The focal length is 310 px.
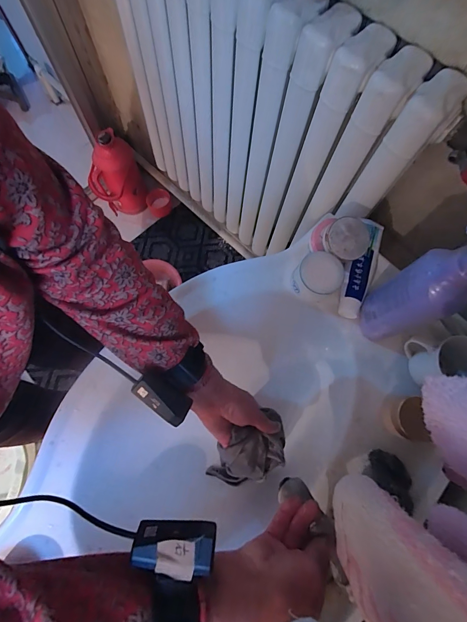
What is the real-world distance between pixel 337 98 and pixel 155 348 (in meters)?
0.439

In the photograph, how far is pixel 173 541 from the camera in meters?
0.278

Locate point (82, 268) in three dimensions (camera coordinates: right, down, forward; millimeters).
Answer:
(-147, -43, 303)

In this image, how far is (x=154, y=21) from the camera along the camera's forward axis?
608mm

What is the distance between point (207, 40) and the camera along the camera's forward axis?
1.821 ft

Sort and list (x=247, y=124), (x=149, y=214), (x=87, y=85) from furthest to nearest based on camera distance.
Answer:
(x=149, y=214)
(x=87, y=85)
(x=247, y=124)

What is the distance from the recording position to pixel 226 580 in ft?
0.974

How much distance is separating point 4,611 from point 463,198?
750mm

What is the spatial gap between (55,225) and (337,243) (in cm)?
41.4

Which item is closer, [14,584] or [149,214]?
[14,584]

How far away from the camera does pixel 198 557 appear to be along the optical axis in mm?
275

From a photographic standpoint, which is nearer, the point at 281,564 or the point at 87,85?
the point at 281,564

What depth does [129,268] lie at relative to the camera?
342 mm

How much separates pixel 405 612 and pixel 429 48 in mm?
591

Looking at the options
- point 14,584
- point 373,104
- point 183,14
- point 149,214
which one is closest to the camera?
point 14,584

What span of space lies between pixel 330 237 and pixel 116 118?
50.47 inches

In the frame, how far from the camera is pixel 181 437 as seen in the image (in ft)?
1.947

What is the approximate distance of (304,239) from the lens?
1.875ft

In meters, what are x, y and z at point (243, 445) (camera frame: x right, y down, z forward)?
(0.015, 0.194, 0.480)

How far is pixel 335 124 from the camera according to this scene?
1.581 feet

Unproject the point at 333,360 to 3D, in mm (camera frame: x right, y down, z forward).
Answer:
(186, 87, 592)

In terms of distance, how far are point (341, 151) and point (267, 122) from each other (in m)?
0.206

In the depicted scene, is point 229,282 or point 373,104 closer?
point 373,104
